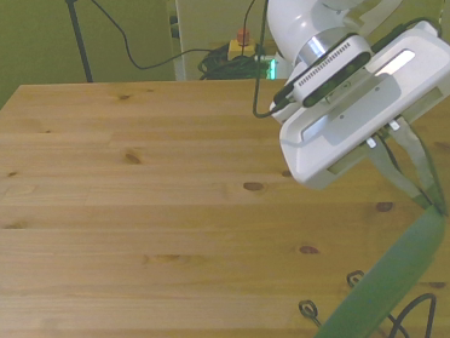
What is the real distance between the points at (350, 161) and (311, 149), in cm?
4.2
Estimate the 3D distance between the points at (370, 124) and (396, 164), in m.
0.047
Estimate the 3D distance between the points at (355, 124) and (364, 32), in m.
0.138
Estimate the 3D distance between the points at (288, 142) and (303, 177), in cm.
4.4
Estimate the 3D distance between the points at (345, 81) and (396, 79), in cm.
5.3
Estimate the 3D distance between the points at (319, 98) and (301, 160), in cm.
7.1
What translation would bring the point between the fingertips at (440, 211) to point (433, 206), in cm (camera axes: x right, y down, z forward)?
-0.6, -0.4, 0.1
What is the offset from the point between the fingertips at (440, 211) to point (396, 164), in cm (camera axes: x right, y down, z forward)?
-2.8, -3.7, 3.1
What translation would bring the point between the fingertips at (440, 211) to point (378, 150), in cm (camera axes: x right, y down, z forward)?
-3.9, -4.8, 4.7
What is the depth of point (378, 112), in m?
0.456
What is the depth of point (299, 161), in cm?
49.3
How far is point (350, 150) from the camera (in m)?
0.467
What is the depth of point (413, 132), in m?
0.440
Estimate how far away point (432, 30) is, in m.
0.469
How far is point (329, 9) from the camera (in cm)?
54.4
